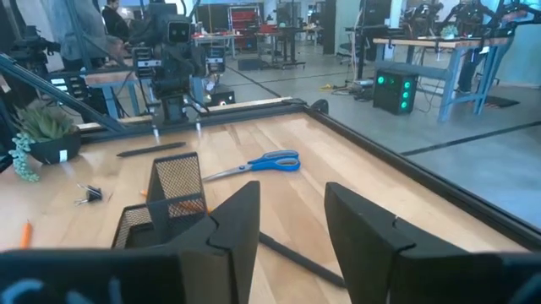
I want to know the distance between the gripper fingertips and the scissors at (x=281, y=160).
[A] 32 inches [B] 16 inches
Answer:
B
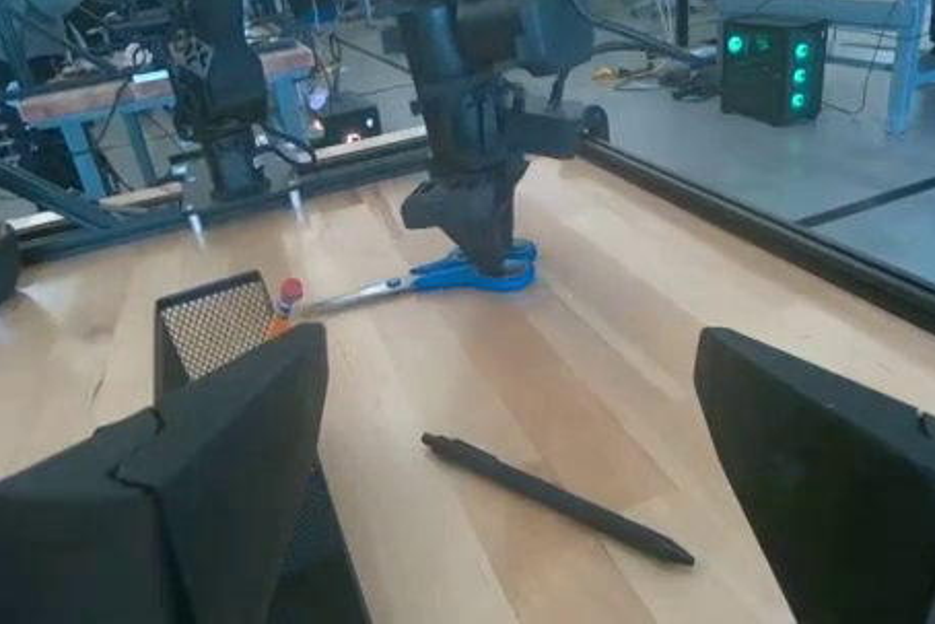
I want to know the distance between the gripper fingertips and the scissors at (x=443, y=274).
[A] 16 inches [B] 26 inches
Answer:
A
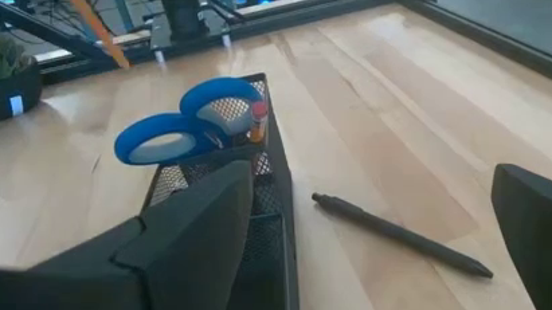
I want to know the distance between the gripper fingertips and the black pen at (x=333, y=204).
[A] 9 inches [B] 5 inches [C] 2 inches
Answer:
A
